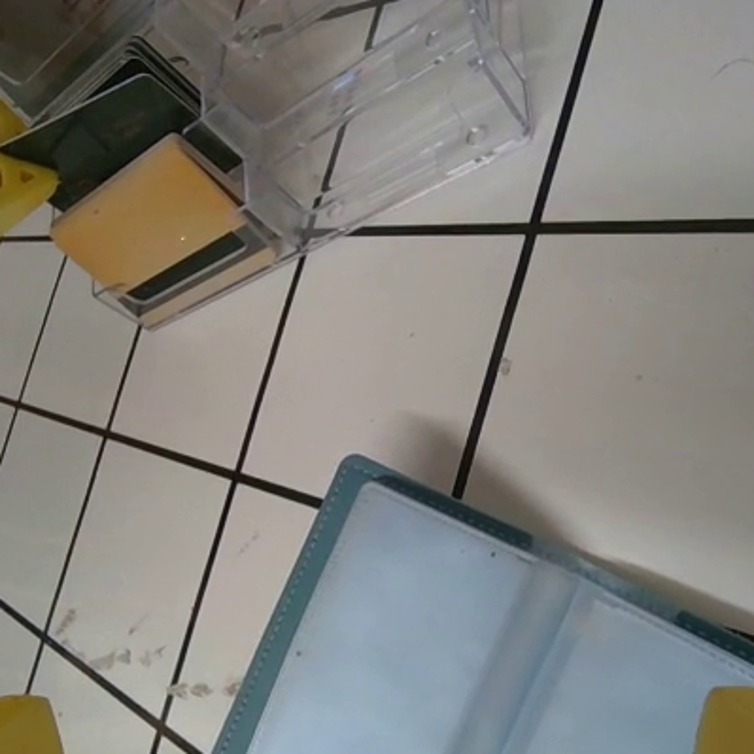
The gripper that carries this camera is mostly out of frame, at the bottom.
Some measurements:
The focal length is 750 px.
Relative to the jaws, the side-to-side position of the teal card holder near (x=494, y=694) is 3.2 cm to the right.
